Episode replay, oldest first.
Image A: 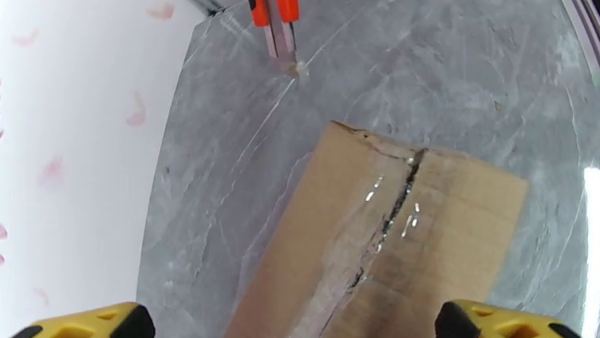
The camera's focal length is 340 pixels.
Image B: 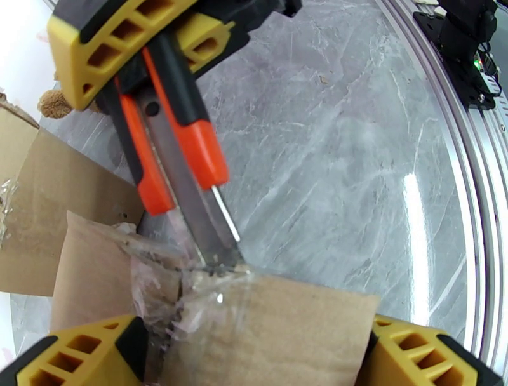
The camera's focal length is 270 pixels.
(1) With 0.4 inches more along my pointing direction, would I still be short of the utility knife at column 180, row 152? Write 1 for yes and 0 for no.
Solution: 1
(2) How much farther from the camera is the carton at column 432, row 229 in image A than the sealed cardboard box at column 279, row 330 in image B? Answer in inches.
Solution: 3.3 inches
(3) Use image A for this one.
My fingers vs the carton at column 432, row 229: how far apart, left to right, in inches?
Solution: right by 2.5 inches
